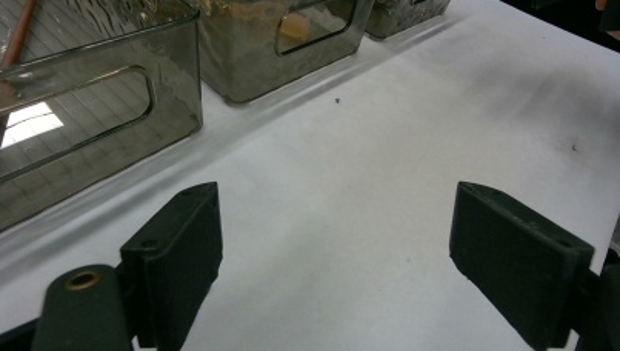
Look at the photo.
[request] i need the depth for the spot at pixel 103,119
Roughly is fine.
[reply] 20 cm
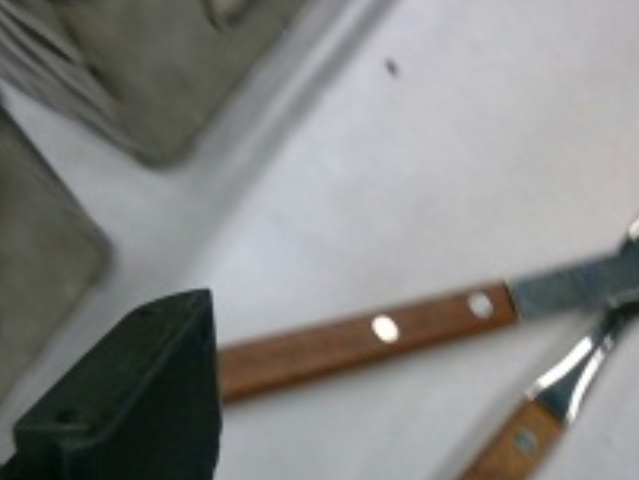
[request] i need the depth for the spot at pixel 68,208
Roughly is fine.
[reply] 18 cm
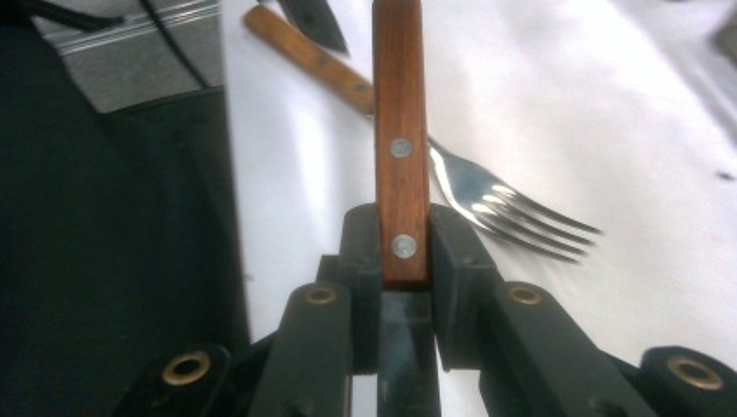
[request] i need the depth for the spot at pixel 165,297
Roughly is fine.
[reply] 17 cm
